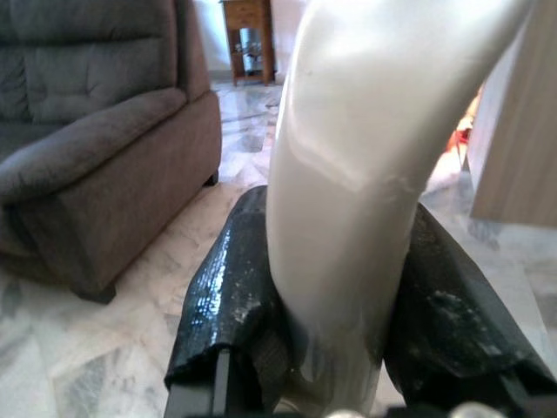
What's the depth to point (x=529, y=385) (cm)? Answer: 7.6 cm
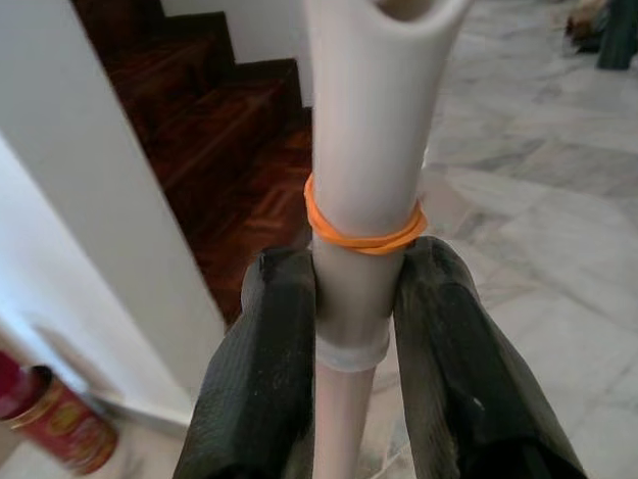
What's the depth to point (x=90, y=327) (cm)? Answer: 67.0 cm
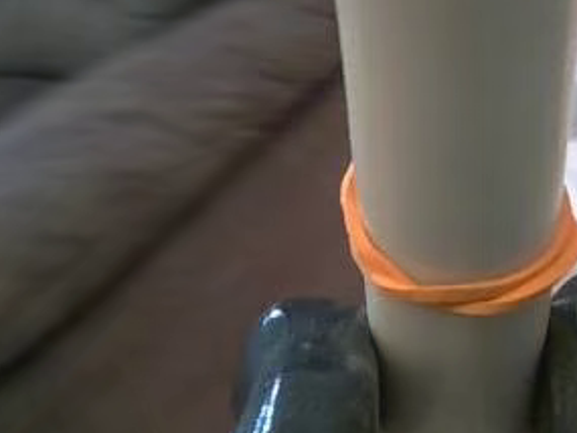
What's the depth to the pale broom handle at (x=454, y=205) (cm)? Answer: 7.1 cm
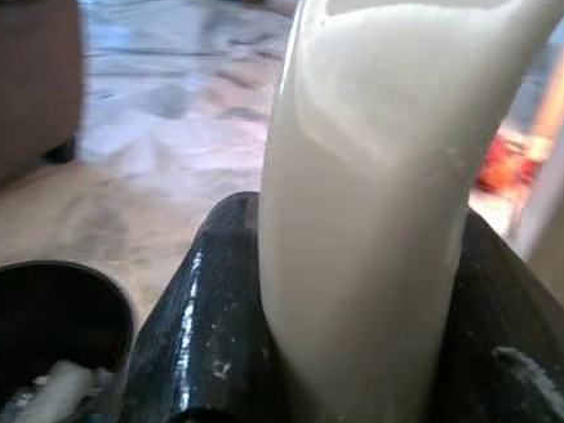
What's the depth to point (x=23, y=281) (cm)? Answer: 75.9 cm
